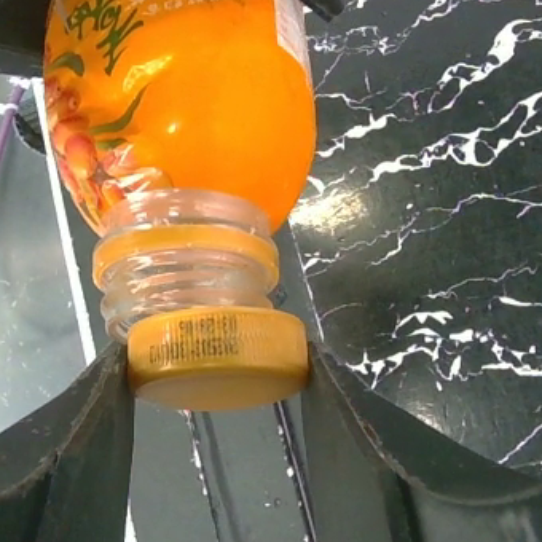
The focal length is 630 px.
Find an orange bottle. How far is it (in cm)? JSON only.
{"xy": [182, 107], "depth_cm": 12.6}
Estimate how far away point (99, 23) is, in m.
0.136
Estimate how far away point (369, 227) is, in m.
0.430
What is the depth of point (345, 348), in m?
0.422
